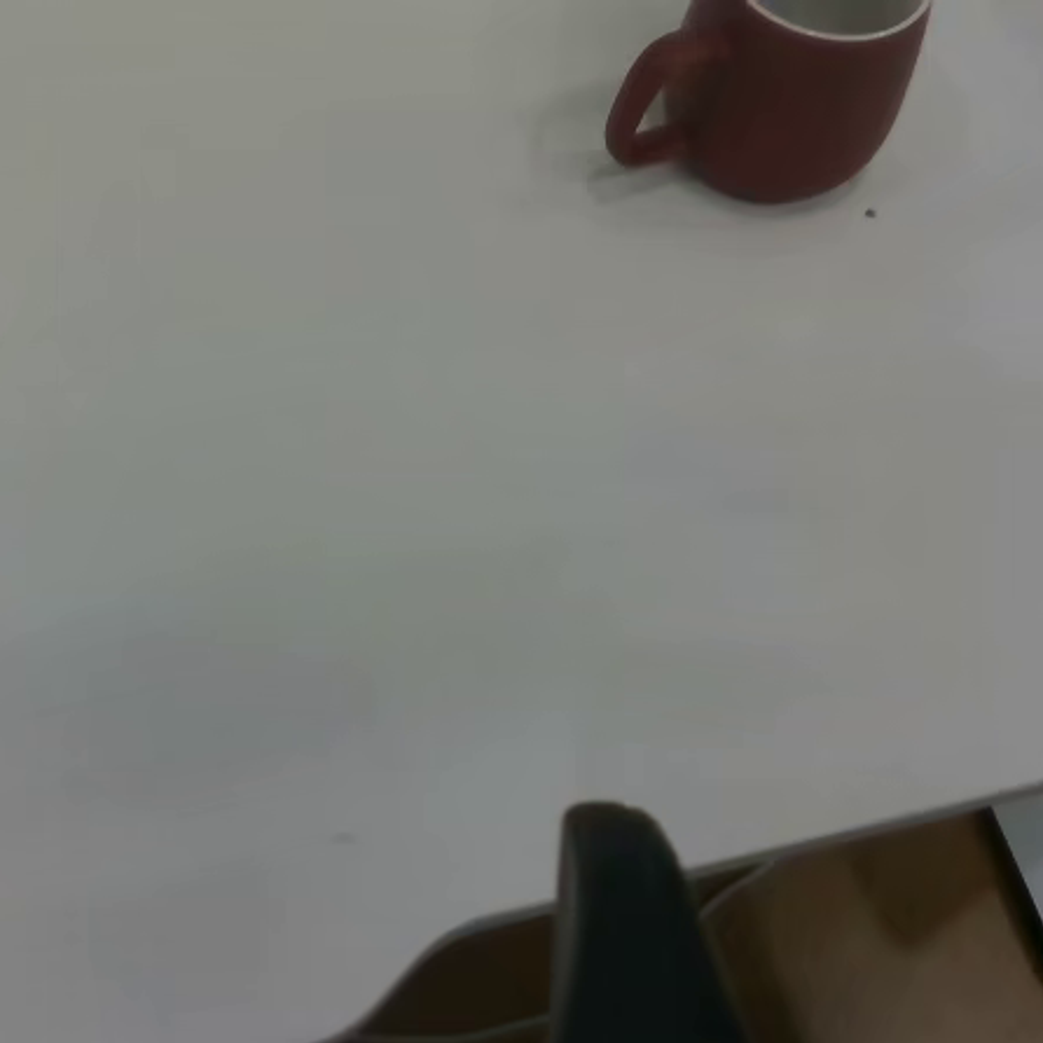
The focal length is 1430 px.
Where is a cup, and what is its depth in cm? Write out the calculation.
Pixel: (784, 92)
Edge pixels: (616, 101), (901, 101)
Apparent size = 901 − 616 = 285 px
Physical size ≈ 10.9 cm
Depth = focal length × physical size ÷ apparent size = 1430 × 10.9 ÷ 285 = 54.7 cm
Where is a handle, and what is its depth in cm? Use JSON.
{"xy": [681, 52], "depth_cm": 53.1}
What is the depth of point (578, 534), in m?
0.516
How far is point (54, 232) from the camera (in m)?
0.570
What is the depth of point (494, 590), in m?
0.504
